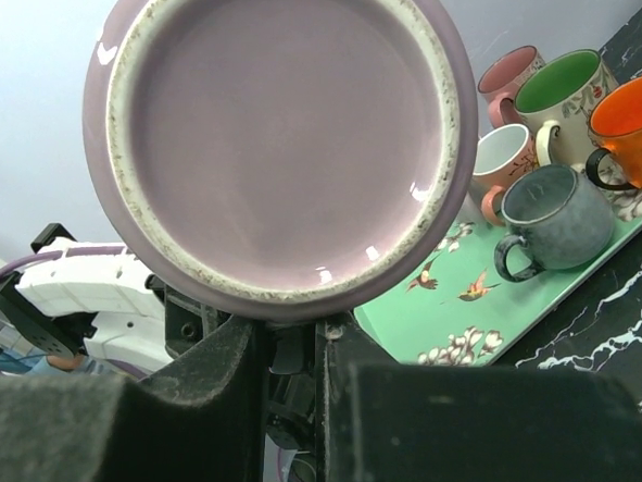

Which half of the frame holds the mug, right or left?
Right
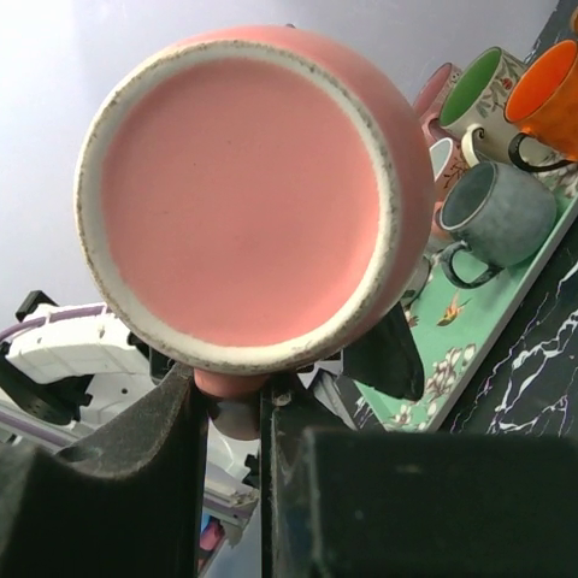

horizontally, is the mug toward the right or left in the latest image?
Right
